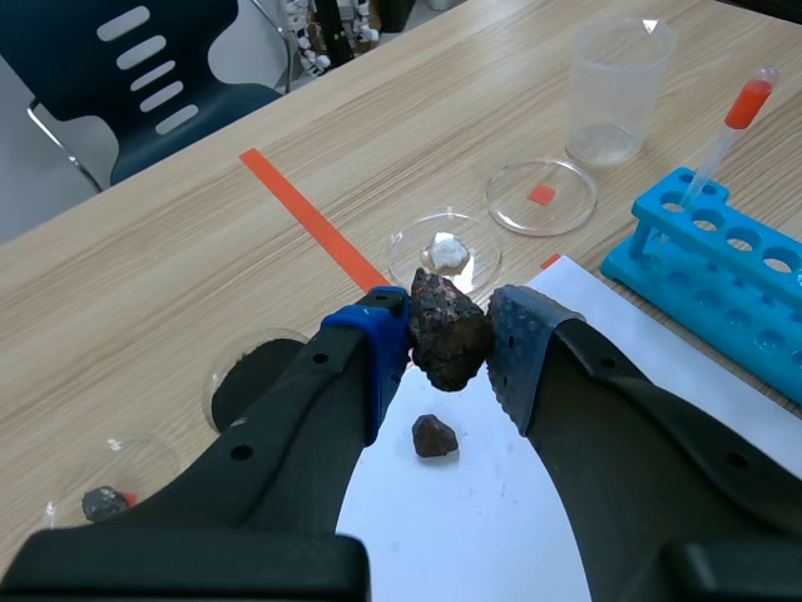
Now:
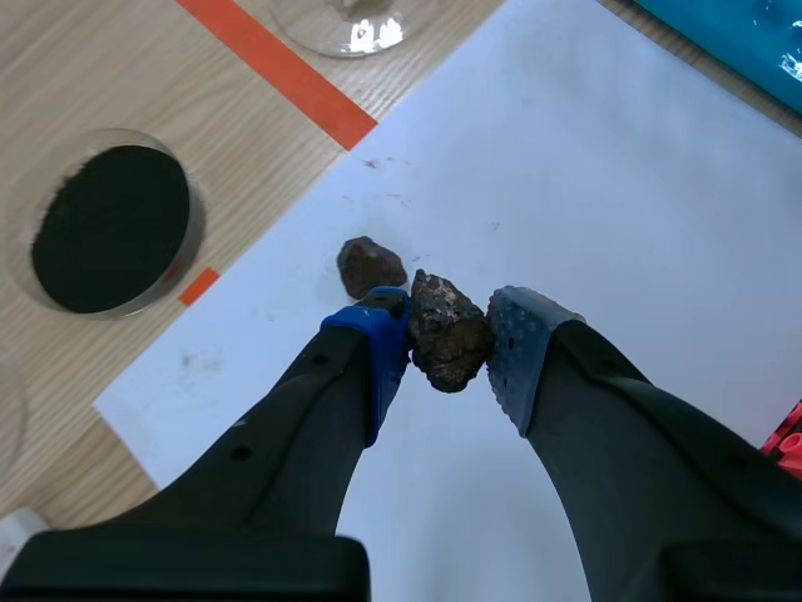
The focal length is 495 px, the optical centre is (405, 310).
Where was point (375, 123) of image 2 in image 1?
hidden
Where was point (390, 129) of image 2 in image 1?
hidden
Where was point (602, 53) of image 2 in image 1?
[602, 311]
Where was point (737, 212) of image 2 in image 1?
hidden
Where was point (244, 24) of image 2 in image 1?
[371, 273]
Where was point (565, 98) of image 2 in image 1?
hidden
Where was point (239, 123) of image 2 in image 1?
hidden
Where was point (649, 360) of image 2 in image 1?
hidden
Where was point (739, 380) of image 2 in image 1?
hidden
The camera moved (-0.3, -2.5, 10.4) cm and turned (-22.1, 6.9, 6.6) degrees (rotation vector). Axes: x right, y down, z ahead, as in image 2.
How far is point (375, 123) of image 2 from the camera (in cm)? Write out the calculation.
In image 1: hidden, so can't triangulate
Estimated depth ≈ 23.2 cm
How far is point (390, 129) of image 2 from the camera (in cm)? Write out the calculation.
In image 1: hidden, so can't triangulate
Estimated depth ≈ 23.0 cm
